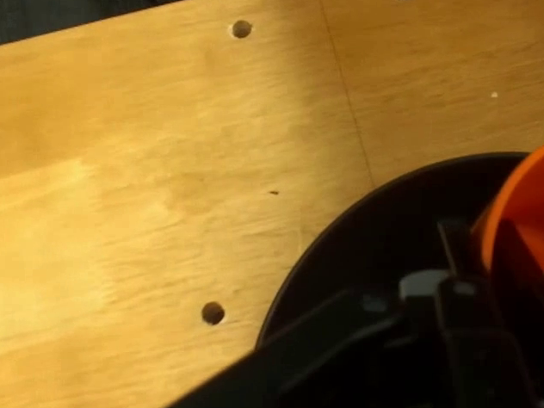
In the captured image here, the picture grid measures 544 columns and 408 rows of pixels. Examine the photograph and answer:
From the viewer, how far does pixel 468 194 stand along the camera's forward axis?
0.681 feet

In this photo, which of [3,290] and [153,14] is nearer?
[3,290]

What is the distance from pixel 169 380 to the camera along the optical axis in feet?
0.903

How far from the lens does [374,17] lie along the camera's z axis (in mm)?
301

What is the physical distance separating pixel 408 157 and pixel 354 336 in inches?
7.22

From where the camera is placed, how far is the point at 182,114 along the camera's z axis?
305 mm

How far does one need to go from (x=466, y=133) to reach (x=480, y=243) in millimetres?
148

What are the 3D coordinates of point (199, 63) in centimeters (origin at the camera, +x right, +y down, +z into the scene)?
(-3.4, -6.8, 31.1)

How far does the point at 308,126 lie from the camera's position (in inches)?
11.54

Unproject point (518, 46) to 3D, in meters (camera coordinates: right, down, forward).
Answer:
(0.116, -0.075, 0.285)

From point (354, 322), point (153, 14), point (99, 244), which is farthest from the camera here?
point (153, 14)

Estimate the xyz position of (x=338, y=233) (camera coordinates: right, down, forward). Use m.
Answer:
(0.022, 0.010, 0.206)

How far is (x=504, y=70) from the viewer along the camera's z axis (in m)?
0.283

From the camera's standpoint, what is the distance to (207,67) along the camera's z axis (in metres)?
0.309

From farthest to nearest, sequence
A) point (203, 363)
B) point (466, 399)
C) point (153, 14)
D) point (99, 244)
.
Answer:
point (153, 14), point (99, 244), point (203, 363), point (466, 399)

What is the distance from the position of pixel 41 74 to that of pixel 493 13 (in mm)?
219

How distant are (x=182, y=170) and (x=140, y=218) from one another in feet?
0.093

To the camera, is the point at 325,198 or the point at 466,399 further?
the point at 325,198

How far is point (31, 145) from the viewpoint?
314 mm

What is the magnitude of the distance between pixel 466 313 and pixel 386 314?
15mm

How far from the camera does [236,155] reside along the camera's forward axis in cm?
29.5

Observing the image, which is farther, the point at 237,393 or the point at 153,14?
the point at 153,14

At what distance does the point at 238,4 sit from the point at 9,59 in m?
0.113
